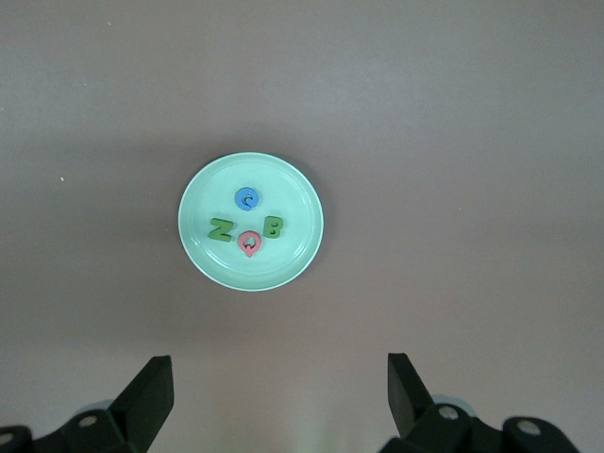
Question: How far left or right of the fingertips is the green plate @ (250, 212), in cm?
Answer: left by 6.1 cm

Question: Give me the side offset to the small green toy letter @ (225, 226), measured from the fingertips. (in cm)
Answer: left by 9.7 cm

Question: How far does the arm still need to advance before the fingertips are even with the small green toy letter @ (225, 226), in cm?
Answer: approximately 35.7 cm

Question: Work out how far the green plate @ (250, 212) is from the camera's viewpoint. (in cm)
Answer: approximately 51.7 cm

